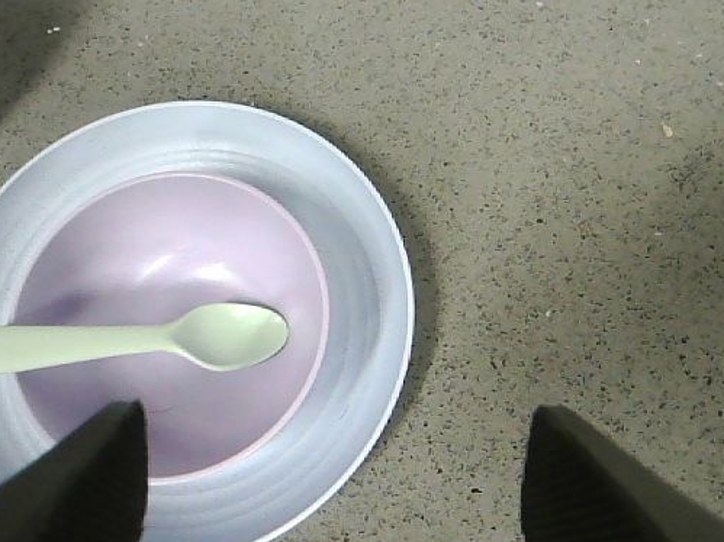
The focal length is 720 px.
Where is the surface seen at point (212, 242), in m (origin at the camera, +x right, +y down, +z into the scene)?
(-0.073, -0.014, 0.351)

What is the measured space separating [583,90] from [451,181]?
0.092 m

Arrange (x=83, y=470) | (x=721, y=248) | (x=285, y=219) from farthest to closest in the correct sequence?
(x=721, y=248) → (x=285, y=219) → (x=83, y=470)

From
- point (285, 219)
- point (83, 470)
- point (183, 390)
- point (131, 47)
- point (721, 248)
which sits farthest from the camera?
point (131, 47)

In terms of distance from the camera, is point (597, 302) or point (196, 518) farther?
point (597, 302)

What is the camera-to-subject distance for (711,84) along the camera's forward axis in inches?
15.81

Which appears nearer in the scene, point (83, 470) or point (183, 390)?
point (83, 470)

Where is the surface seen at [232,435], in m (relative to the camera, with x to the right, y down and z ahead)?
(-0.055, 0.070, 0.307)

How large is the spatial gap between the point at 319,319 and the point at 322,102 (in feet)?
0.519

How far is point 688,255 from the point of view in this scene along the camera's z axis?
1.195ft

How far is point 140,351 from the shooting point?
1.016ft

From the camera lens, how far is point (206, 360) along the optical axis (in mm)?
323

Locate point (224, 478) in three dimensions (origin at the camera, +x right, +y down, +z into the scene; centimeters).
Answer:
(-6.2, 9.4, 32.4)

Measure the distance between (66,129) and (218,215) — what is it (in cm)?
13.3

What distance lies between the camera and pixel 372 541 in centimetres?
31.9

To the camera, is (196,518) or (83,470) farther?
(196,518)

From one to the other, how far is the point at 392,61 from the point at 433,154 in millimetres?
65

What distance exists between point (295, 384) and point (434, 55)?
0.215 metres

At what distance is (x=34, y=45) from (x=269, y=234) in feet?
0.718

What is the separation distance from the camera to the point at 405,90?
16.07 inches

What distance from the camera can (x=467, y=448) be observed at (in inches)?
13.10

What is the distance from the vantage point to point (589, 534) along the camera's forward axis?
3.82 inches

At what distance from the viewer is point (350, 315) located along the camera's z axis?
349 millimetres
